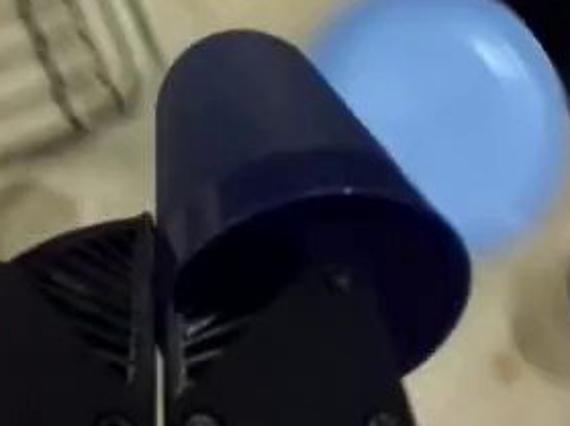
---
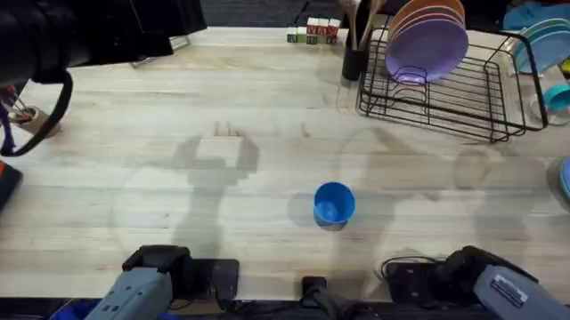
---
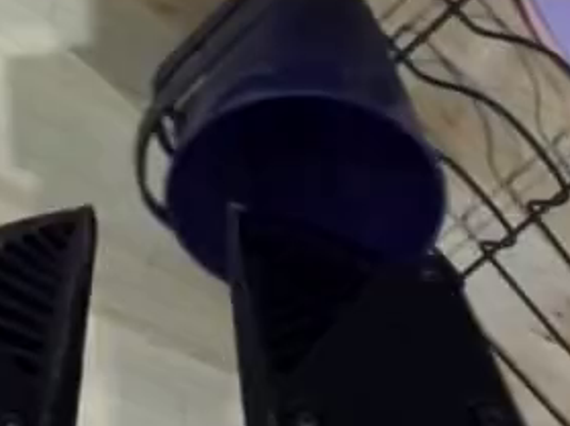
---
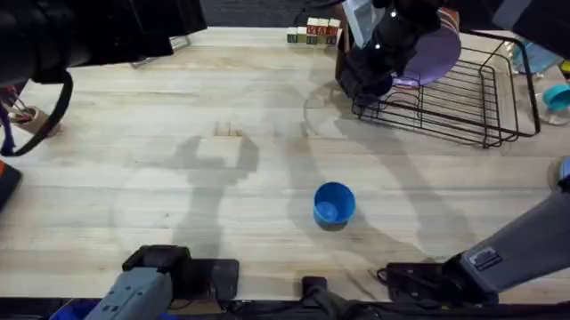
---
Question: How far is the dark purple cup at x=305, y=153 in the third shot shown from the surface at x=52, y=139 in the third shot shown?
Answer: Straight-line distance, the dark purple cup at x=305, y=153 in the third shot shown to the surface at x=52, y=139 in the third shot shown: 11.2cm.

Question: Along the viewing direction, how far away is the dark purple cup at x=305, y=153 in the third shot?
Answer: The dark purple cup at x=305, y=153 in the third shot sits 27.3cm from the camera.

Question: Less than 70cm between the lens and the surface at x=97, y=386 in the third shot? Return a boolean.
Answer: True

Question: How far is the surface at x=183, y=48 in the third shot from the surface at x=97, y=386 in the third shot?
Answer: Between the surface at x=183, y=48 in the third shot and the surface at x=97, y=386 in the third shot, the distance is 17.7cm.

